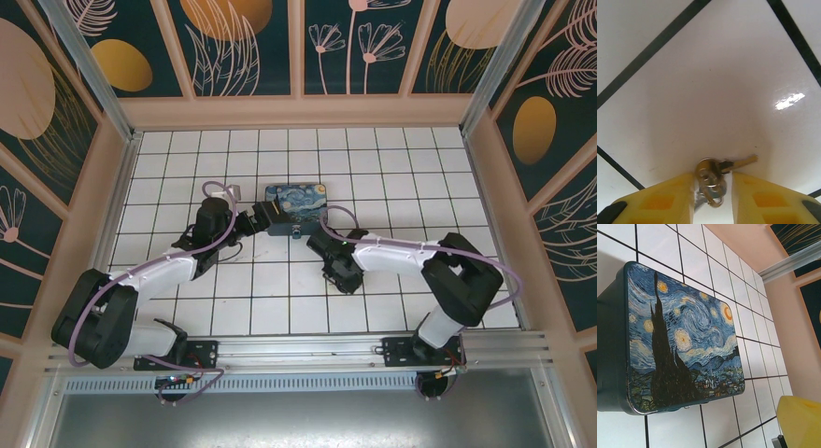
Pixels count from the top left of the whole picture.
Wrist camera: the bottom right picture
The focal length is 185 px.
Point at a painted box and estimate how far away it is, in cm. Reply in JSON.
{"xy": [675, 336], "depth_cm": 17.4}
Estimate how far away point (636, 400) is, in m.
0.128
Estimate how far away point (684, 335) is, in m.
0.183
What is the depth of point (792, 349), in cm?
68.3
